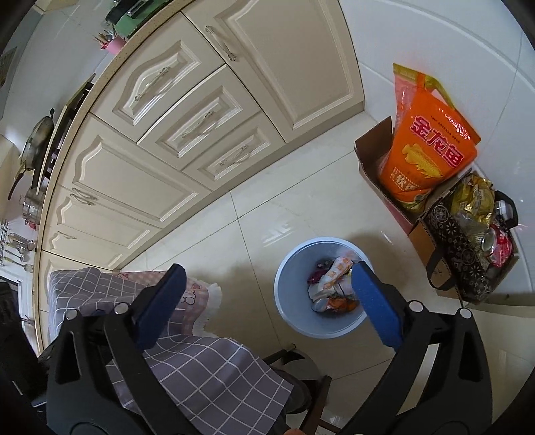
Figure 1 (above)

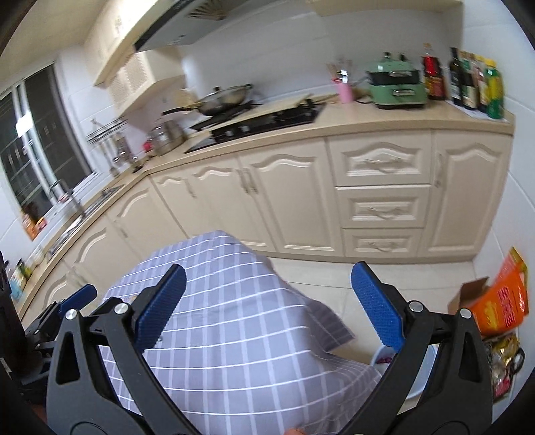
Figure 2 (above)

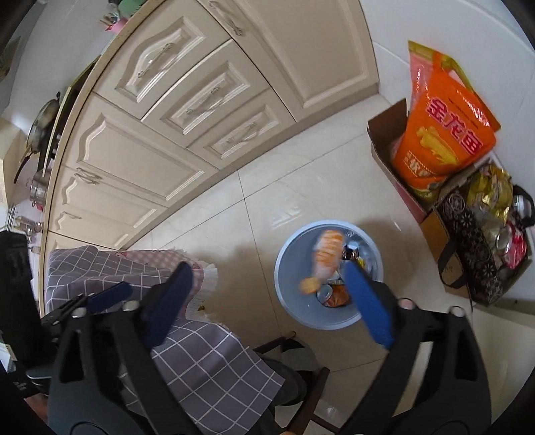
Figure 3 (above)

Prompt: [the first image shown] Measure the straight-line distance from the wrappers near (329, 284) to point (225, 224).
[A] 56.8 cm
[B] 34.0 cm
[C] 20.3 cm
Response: [A]

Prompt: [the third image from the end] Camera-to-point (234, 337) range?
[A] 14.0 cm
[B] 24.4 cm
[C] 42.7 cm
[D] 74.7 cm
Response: [D]

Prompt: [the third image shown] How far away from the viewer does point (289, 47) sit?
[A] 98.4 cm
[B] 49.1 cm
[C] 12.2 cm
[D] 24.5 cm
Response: [B]

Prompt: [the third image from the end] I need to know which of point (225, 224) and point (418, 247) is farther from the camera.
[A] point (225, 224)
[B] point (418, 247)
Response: [A]

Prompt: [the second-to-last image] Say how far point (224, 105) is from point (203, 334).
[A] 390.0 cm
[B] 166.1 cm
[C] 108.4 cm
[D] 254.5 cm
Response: [C]

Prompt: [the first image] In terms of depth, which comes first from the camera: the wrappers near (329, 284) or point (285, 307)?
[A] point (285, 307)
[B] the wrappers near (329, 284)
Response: [A]

